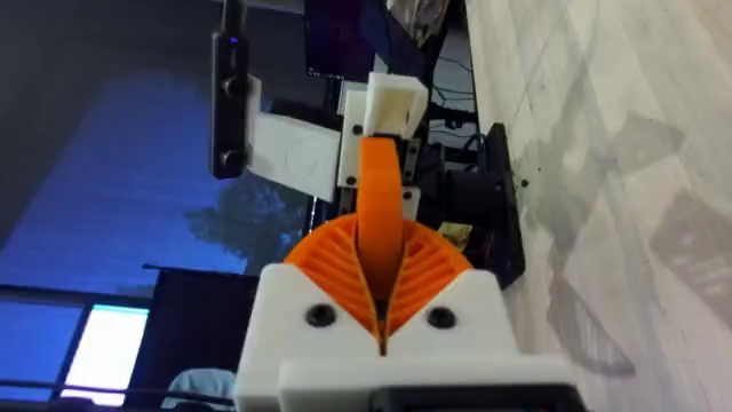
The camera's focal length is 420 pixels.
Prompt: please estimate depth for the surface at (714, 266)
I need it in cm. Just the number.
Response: 21.5

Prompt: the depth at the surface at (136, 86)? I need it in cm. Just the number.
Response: 279.9

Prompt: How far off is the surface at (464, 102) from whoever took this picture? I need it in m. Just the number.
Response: 2.213

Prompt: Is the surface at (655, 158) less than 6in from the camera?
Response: No

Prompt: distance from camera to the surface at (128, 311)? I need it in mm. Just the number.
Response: 2336

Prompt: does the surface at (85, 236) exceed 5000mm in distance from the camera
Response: No

